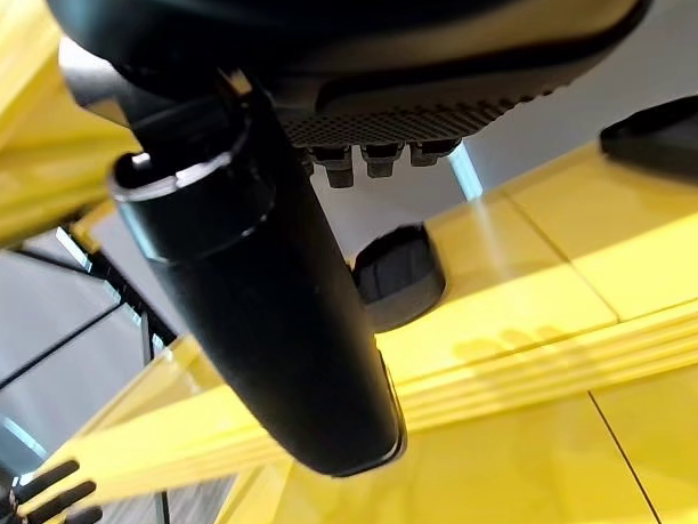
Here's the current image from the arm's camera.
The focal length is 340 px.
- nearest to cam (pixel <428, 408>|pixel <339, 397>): Pixel <339, 397>.
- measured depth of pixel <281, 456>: 35 cm.
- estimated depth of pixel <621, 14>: 4 cm.
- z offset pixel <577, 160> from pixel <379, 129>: 42 cm.
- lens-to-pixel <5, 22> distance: 24 cm.
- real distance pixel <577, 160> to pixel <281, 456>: 54 cm.
